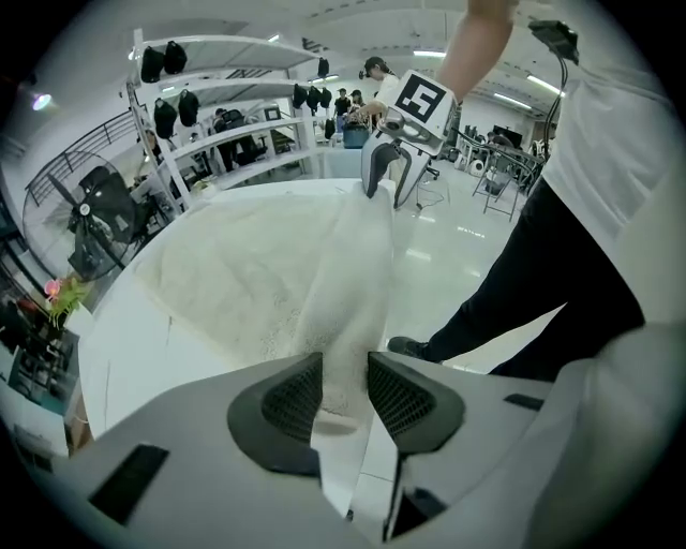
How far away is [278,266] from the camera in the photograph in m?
0.18

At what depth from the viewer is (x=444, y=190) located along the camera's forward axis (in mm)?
2158

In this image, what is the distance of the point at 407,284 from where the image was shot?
43.18 inches

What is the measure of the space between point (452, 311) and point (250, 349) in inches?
44.92

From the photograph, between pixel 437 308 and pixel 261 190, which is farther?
pixel 437 308

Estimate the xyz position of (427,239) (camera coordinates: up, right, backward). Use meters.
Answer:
(0.320, 0.785, -1.407)

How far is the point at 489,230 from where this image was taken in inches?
57.23

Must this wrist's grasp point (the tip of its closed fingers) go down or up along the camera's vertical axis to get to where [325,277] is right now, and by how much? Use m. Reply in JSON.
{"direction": "up", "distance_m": 0.050}

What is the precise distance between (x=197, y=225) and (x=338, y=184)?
365 millimetres

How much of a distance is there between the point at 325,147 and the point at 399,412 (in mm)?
2489

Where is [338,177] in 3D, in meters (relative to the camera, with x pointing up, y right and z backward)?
(0.967, -0.054, -1.485)

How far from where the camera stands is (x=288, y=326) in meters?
0.13

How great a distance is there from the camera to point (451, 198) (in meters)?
1.96

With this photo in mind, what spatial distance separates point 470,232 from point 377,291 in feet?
6.27

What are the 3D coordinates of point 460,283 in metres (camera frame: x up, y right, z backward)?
(-0.075, 0.872, -1.056)

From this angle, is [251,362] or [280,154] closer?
[251,362]

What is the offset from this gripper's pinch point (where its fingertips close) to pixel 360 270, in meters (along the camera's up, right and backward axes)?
(0.056, 0.009, -0.045)

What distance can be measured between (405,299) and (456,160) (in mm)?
4461

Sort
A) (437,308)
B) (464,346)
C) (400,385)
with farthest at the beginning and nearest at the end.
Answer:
(437,308) → (464,346) → (400,385)

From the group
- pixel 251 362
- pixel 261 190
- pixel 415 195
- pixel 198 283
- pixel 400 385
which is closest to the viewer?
pixel 400 385

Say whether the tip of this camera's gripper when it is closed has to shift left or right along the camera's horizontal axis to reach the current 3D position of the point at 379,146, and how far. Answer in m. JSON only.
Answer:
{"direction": "right", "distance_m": 0.050}

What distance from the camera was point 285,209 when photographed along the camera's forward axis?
0.960ft

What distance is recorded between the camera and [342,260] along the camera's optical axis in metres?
0.17

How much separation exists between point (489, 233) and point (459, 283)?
98.7cm

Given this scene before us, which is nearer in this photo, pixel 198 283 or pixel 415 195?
pixel 198 283

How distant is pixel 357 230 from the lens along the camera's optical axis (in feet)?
0.66

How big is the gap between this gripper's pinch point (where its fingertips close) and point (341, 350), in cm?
1.4
